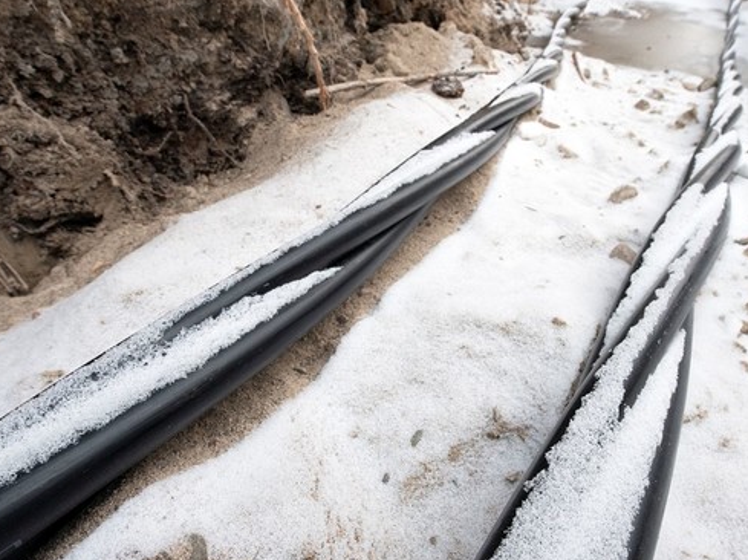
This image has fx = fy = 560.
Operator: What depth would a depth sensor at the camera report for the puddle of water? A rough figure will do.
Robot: About 79 inches.
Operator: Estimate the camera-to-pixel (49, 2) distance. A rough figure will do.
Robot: 31 inches.
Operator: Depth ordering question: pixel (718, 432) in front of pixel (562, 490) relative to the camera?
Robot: No
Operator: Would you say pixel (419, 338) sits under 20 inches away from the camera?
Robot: No
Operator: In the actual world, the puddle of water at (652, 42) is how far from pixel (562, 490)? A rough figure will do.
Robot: The distance is about 75 inches.
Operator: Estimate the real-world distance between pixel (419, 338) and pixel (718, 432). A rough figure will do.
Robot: Straight line: 13 inches.
